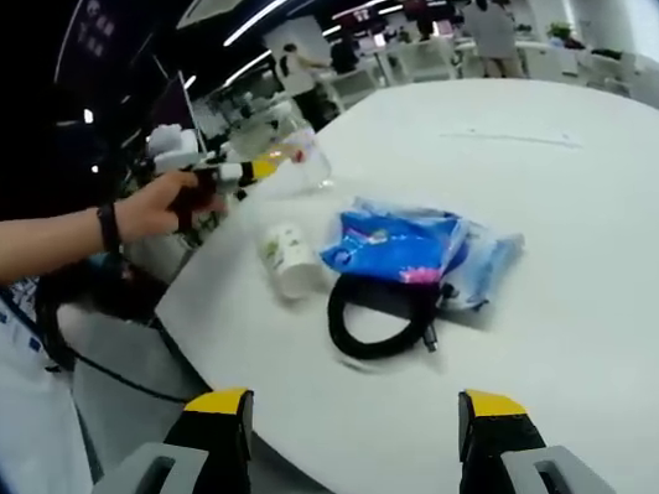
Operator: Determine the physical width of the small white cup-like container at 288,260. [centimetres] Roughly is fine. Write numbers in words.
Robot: Six centimetres.
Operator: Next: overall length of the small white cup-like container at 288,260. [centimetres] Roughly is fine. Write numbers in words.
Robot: Ten centimetres.
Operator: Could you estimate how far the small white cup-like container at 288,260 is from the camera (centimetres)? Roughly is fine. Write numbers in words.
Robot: Twenty-eight centimetres.
